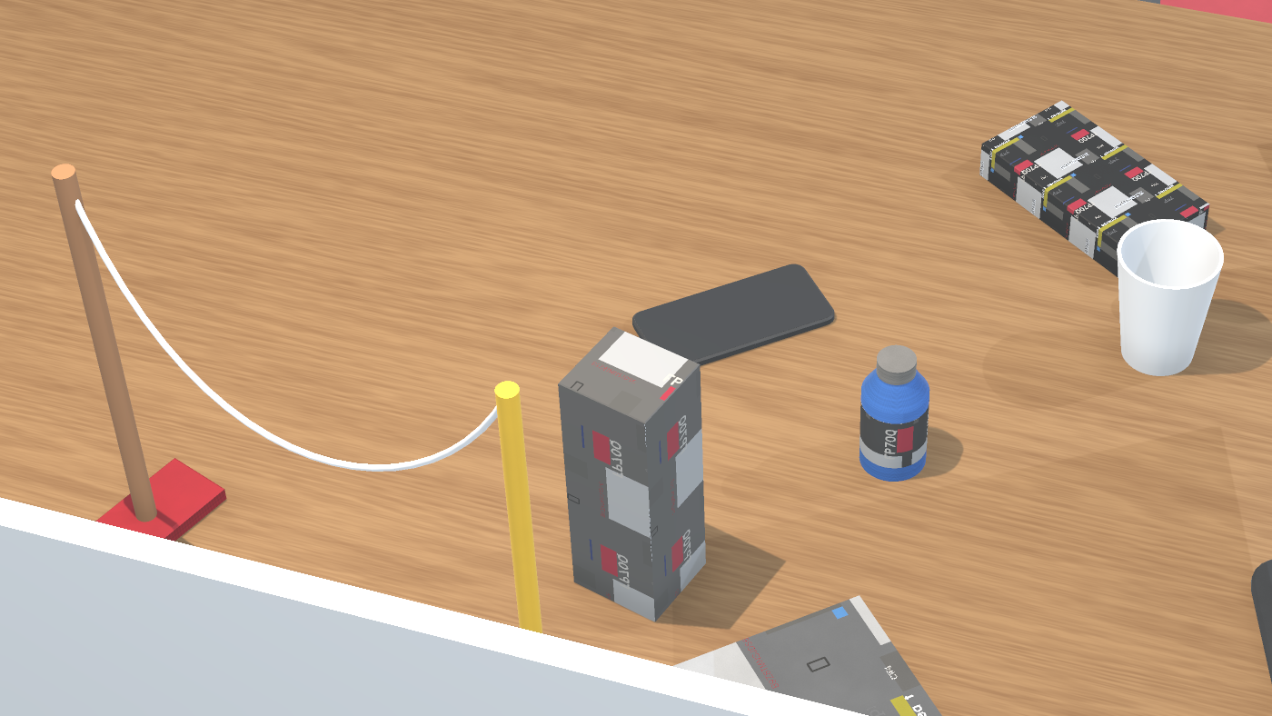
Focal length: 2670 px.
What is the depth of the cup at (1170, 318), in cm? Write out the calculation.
Actual span ≈ 12.3 cm
Endpoints: (1170, 219), (1170, 374)
Span in the image = 374 − 219 = 155 px
Distance = focal length × actual span / span in the image = 2670 × 12.3 / 155 = 211.9 cm
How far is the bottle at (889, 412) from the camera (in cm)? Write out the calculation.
Actual span ≈ 5.1 cm
Endpoints: (860, 412), (927, 414)
Span in the image = √((927 − 860)² + (414 − 412)²) = 67 px
Distance = focal length × actual span / span in the image = 2670 × 5.1 / 67 = 203.2 cm
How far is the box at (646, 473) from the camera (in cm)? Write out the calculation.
Actual span ≈ 9.9 cm
Endpoints: (565, 476), (702, 472)
Span in the image = √((702 − 565)² + (476 − 472)²) = 137 px
Distance = focal length × actual span / span in the image = 2670 × 9.9 / 137 = 192.9 cm
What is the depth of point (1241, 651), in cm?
192.3
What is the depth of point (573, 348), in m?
2.176
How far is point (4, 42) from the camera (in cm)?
250.4
